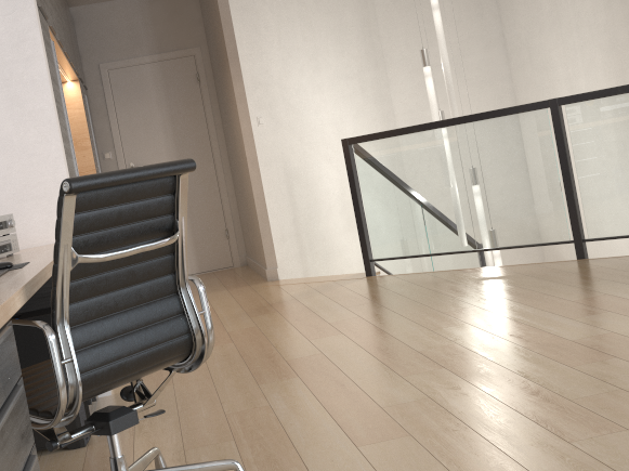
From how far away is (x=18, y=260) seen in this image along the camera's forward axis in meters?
3.55

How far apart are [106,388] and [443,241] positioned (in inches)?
172

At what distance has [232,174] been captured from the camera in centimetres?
906

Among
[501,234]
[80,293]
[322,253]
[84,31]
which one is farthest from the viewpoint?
[84,31]

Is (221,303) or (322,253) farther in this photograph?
(322,253)

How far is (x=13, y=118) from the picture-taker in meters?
4.35

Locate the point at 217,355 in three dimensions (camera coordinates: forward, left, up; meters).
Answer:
(5.00, 0.51, -0.62)

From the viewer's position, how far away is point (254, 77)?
763 cm

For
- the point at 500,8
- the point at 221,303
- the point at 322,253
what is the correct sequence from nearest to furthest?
the point at 221,303
the point at 322,253
the point at 500,8

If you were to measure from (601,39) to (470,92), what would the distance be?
195cm

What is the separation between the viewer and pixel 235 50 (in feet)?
24.6

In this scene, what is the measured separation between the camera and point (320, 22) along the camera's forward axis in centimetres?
849

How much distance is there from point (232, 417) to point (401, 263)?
375 cm

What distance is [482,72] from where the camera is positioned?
9.51 metres

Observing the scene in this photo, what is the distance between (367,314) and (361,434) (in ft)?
7.28

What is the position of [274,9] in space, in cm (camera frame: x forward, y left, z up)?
(794, 33, 189)

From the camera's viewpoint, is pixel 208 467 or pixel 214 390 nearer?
pixel 208 467

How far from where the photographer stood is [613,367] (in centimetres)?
353

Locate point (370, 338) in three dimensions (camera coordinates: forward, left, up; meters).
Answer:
(4.77, -0.27, -0.50)

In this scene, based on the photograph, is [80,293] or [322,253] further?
[322,253]

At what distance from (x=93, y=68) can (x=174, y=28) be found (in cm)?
86

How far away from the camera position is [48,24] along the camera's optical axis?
512cm

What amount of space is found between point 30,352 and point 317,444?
1.17 metres
